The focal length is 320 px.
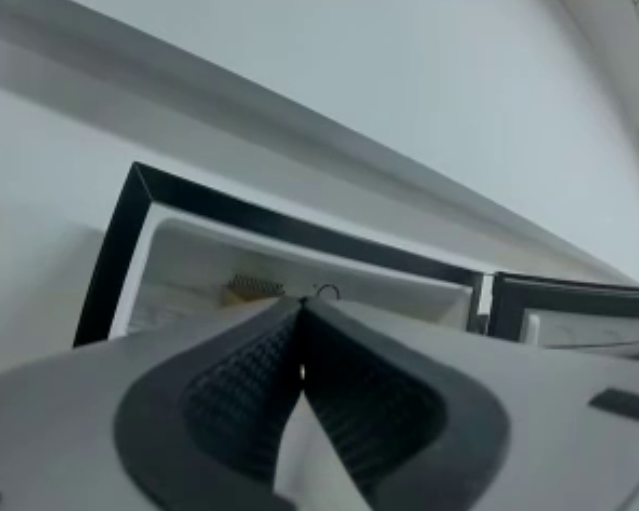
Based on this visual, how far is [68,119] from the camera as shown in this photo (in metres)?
0.482

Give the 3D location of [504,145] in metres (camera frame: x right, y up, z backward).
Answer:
(0.653, 0.345, -1.021)

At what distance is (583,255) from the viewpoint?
166.5 centimetres

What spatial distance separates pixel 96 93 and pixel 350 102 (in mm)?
540

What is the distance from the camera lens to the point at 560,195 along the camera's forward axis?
4.378 ft

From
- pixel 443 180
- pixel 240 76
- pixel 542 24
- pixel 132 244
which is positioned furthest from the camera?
pixel 542 24

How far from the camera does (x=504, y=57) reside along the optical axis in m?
1.025

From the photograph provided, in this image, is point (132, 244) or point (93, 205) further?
point (93, 205)

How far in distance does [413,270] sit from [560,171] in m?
1.447

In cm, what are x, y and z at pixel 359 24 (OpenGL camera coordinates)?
(10.7, 53.6, -63.7)

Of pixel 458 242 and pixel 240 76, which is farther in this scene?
pixel 458 242

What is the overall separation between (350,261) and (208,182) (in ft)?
1.503

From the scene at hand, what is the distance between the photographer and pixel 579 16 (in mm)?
1612

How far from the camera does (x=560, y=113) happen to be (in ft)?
4.407

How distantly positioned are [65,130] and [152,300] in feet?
1.314

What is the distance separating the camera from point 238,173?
69.2 cm

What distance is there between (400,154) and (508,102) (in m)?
0.670

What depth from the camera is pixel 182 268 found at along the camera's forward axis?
414 millimetres

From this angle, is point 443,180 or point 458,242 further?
point 458,242

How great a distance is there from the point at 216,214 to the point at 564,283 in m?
0.407

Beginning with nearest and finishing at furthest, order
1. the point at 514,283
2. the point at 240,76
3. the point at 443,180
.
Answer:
the point at 514,283 → the point at 240,76 → the point at 443,180

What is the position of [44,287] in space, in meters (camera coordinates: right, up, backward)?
(-0.494, -0.094, -0.504)

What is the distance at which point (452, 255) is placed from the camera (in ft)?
3.746
